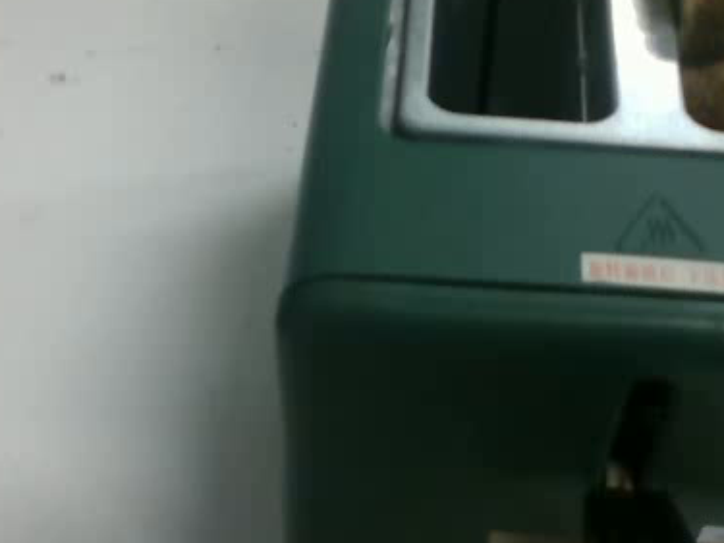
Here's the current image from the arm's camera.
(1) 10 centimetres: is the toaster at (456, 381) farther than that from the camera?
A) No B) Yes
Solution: B
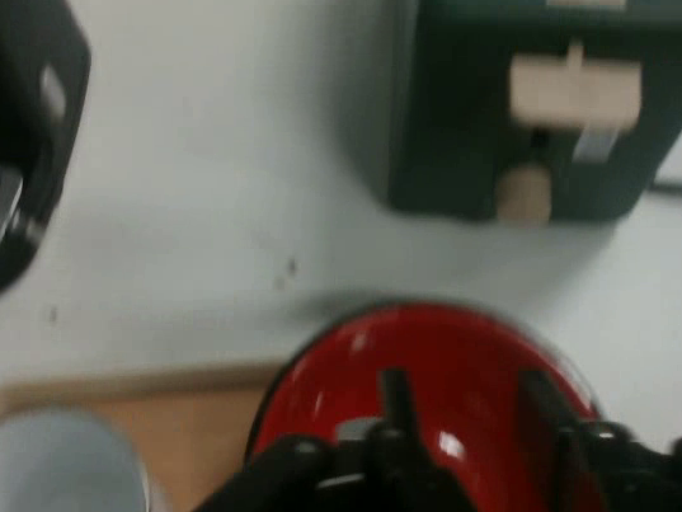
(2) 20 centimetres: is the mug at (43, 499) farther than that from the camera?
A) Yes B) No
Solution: A
